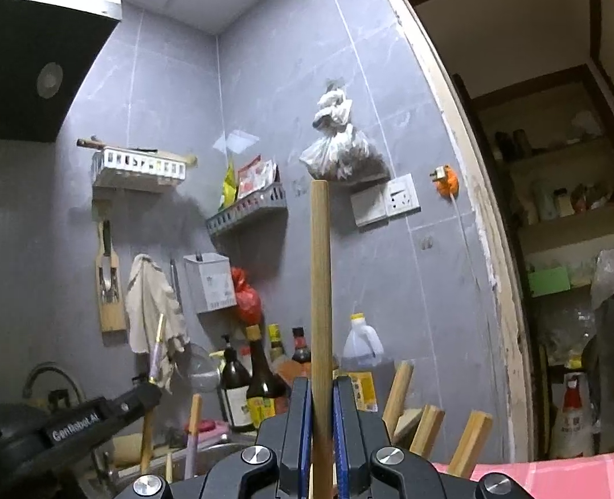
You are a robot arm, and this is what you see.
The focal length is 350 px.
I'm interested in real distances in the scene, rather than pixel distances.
(1) Determine the distance from pixel (x=379, y=256) to pixel (x=384, y=230).
Solution: 2.5 inches
(2) Please verify whether the lens is less than 21 inches from pixel (x=229, y=69). Return a boolean.
Solution: false
(3) pixel (x=475, y=478) further than 8 inches from cam
Return a boolean.
Solution: true
(4) closest to cam between pixel (x=590, y=114) and pixel (x=270, y=244)?
Solution: pixel (x=270, y=244)
(5) Give the depth of pixel (x=384, y=230) relative to the camera.
Solution: 32.9 inches
